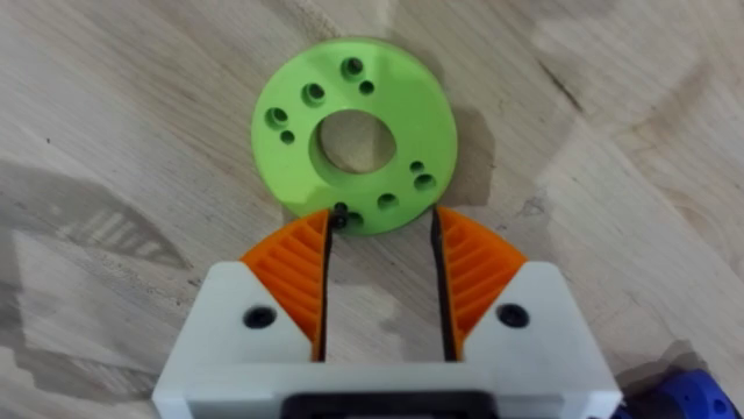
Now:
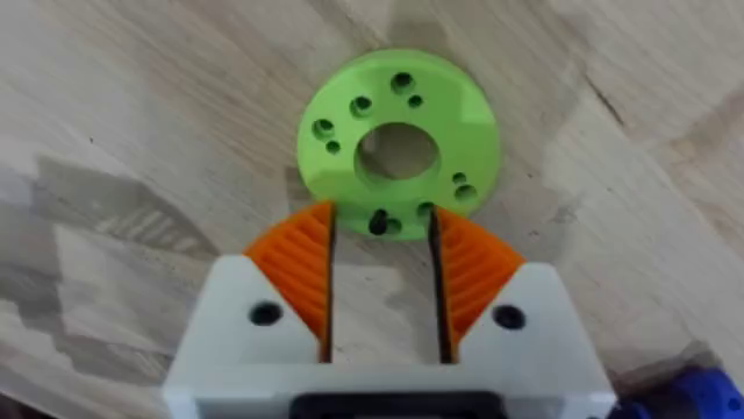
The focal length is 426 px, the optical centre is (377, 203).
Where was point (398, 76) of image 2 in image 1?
[348, 62]
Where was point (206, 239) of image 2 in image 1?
[168, 242]
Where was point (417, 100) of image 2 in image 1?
[369, 86]
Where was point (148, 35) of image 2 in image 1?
[102, 30]
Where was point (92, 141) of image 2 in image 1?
[49, 141]
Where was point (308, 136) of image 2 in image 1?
[262, 126]
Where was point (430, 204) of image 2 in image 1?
[391, 195]
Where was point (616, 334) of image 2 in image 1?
[595, 335]
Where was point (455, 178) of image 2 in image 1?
[412, 168]
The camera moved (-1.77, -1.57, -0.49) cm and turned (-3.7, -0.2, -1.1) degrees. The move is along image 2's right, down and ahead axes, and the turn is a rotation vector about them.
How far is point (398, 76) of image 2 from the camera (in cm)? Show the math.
Match in image 1: (348, 62)
Lens distortion: small
With the camera's turn undone = (348, 62) rotated by (3.7, 0.2, 1.1) degrees = (352, 30)
Shift in x = 352 - 398 = -46 px
Pixels from centre = 352 - 377 = -25 px
Depth = (focal length * move right - pixels from centre * move ahead) / shift = (426 * (-1.77) - (-25) * (-0.49)) / (-46) = (-754.02 - 12.25) / (-46) = -766.27 / (-46) = 16.7 cm
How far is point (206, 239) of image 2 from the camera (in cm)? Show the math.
Match in image 1: (168, 242)
Lens distortion: small
With the camera's turn undone = (168, 242) rotated by (3.7, 0.2, 1.1) degrees = (170, 210)
Shift in x = 170 - 206 = -36 px
Pixels from centre = 170 - 377 = -207 px
Depth = (focal length * move right - pixels from centre * move ahead) / shift = (426 * (-1.77) - (-207) * (-0.49)) / (-36) = (-754.02 - 101.43) / (-36) = -855.45 / (-36) = 23.8 cm
